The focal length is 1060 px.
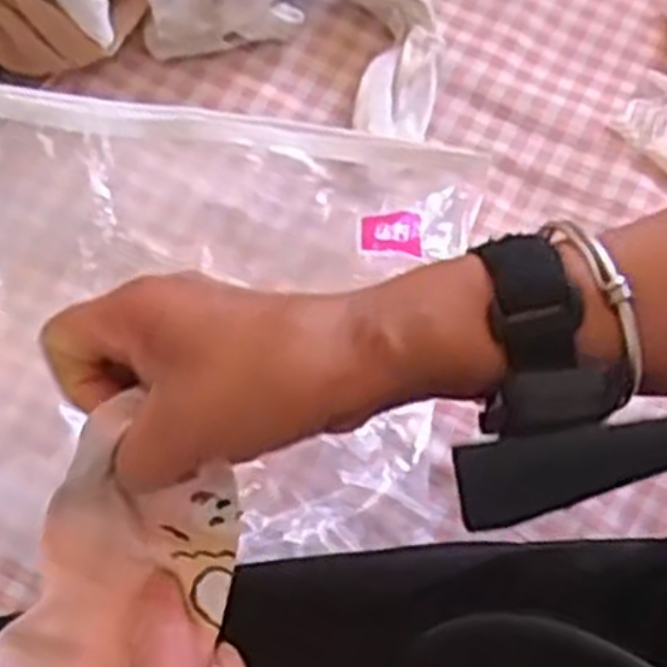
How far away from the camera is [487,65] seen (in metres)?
0.63

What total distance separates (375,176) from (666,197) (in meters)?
0.16

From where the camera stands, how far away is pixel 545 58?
0.64m

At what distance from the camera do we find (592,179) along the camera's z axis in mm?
603

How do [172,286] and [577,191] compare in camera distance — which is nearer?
[172,286]

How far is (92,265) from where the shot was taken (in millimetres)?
549

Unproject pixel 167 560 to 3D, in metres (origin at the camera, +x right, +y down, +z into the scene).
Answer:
(-0.061, 0.083, 0.378)

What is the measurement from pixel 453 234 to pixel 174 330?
0.22 m

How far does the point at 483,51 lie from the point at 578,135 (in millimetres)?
74

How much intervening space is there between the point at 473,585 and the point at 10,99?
314 millimetres

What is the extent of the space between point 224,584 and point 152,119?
0.25 m

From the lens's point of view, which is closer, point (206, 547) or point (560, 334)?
point (560, 334)

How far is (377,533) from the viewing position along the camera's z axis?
513 mm

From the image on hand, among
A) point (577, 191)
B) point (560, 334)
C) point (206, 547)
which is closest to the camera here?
point (560, 334)

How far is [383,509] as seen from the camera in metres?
0.52

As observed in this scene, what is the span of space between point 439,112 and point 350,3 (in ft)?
0.28

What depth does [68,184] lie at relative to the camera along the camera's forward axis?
56.6 centimetres

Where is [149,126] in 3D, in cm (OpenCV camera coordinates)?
(-9.0, -9.8, 52.9)

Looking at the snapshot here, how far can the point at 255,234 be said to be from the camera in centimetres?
55.9

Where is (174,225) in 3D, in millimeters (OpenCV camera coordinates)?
(-84, -55, 564)

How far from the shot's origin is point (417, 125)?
23.51 inches

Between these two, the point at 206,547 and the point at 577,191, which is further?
the point at 577,191

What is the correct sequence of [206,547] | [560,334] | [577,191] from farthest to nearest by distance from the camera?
[577,191], [206,547], [560,334]
